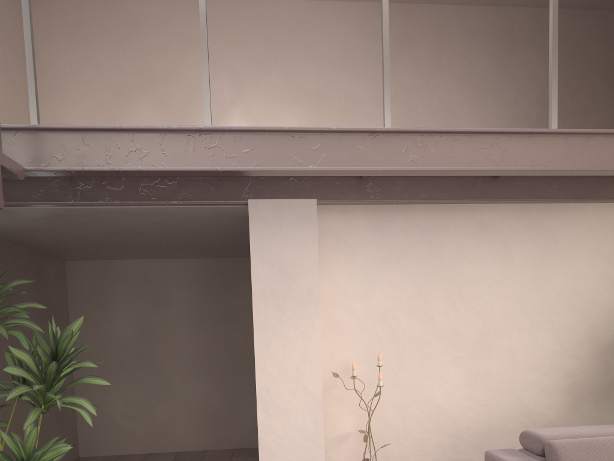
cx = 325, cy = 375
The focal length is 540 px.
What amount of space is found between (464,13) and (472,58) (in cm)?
41

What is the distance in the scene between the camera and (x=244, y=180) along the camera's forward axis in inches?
130

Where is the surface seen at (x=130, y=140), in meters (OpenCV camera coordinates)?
(-0.92, -1.10, 2.55)

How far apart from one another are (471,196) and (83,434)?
446cm

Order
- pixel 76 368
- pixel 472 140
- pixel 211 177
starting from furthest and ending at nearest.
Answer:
pixel 211 177
pixel 76 368
pixel 472 140

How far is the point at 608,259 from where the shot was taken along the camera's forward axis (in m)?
3.60

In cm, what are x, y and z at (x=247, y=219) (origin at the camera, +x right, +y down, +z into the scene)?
(-53, -107, 373)

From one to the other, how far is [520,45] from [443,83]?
849 millimetres

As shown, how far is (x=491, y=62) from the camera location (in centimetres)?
521

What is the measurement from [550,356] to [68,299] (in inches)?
181

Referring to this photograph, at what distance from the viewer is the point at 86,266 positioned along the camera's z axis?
5.53 meters

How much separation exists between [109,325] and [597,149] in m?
4.63

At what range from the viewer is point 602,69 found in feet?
17.5

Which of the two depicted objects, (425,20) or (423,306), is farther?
(425,20)

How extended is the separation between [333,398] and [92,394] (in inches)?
129

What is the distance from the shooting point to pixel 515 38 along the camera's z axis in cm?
522

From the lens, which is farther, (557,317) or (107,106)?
(107,106)

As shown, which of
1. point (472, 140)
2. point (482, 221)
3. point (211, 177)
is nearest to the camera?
point (472, 140)

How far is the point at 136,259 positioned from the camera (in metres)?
5.58

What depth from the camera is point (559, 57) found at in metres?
5.28

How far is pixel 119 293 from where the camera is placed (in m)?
5.59

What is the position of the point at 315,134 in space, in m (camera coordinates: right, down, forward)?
(-0.05, -1.17, 2.64)

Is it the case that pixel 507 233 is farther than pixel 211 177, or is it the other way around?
pixel 507 233
